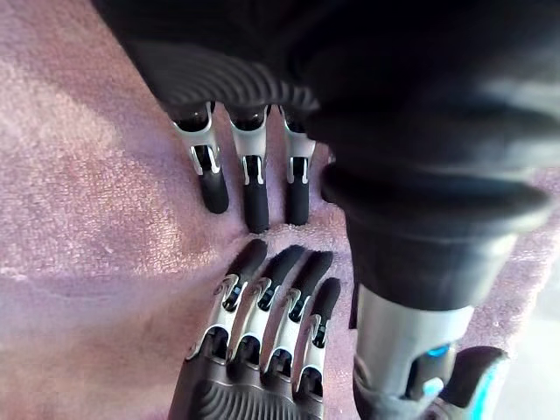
Looking through the camera, pixel 429,368 is about 6 cm away.
Weighing pixel 393,344 against pixel 17,229 for camera distance, the nearer is pixel 393,344.
Measured from the camera, pixel 244,103 sits behind pixel 505,157 by 3 cm.
Straight-line distance, pixel 429,368 to pixel 393,344: 1 cm.
